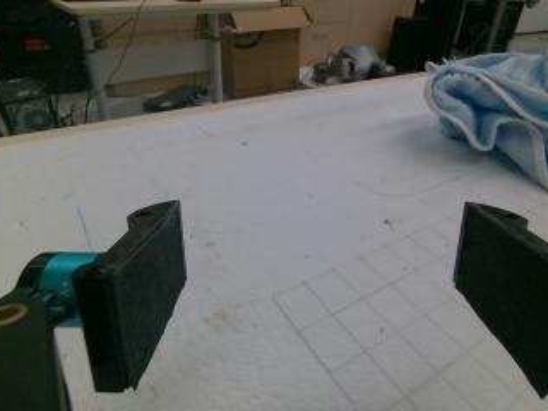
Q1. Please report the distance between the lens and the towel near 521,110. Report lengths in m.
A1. 0.290 meters

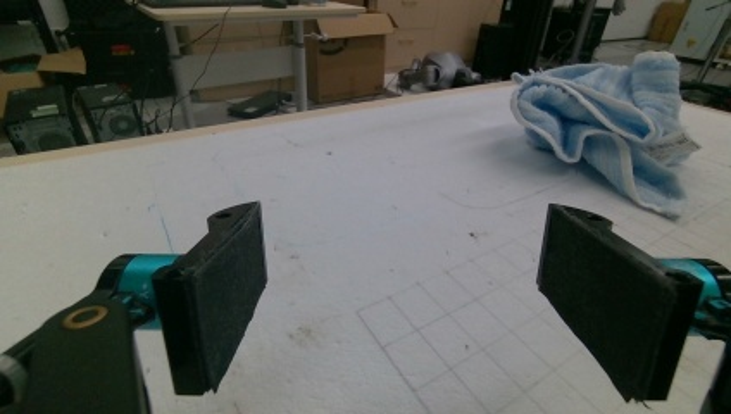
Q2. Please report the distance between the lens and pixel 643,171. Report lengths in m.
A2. 0.301 meters

